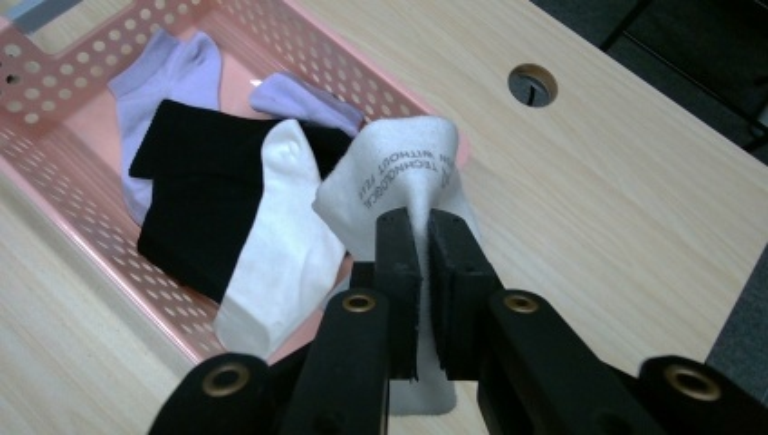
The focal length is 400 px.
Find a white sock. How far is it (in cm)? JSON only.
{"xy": [292, 254], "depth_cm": 29.0}
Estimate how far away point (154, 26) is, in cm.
33.6
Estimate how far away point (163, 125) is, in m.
0.32
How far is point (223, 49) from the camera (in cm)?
35.9
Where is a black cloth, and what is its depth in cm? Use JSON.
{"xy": [198, 154], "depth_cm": 30.9}
